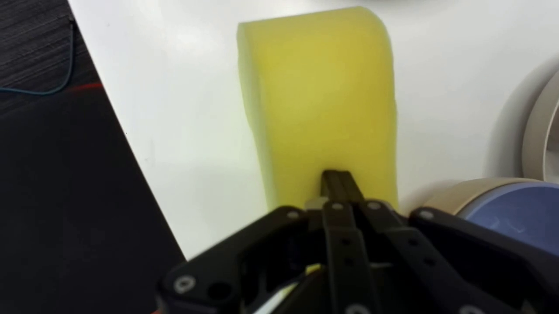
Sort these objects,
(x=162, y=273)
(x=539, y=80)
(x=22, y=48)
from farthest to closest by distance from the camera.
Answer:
(x=22, y=48) > (x=162, y=273) > (x=539, y=80)

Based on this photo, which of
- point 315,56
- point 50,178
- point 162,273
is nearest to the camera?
point 315,56

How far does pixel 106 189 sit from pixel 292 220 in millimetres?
513

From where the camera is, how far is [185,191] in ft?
0.877

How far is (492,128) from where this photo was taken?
308 millimetres

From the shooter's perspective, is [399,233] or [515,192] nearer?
[399,233]

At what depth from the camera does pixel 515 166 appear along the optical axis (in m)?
0.318

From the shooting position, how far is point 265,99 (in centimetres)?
15.4

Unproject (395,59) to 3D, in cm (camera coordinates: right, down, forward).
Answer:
(10.1, -8.6, 28.3)

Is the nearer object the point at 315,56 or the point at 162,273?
the point at 315,56

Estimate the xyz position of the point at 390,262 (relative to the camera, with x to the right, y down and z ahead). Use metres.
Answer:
(0.034, 0.033, 0.099)

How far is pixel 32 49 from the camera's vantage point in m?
0.872

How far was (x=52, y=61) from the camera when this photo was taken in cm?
88.3

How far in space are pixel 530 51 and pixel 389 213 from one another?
29.2 centimetres

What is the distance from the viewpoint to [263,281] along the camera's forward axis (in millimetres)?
108

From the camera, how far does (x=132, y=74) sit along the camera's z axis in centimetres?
24.8

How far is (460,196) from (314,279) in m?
0.204

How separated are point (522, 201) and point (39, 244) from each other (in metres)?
0.656

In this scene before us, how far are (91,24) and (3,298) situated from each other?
1.779ft

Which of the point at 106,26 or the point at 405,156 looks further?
the point at 405,156

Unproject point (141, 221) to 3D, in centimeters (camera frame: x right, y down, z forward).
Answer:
(-24.2, 11.1, 55.4)

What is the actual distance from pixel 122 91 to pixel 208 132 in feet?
0.235

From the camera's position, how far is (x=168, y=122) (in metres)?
0.257
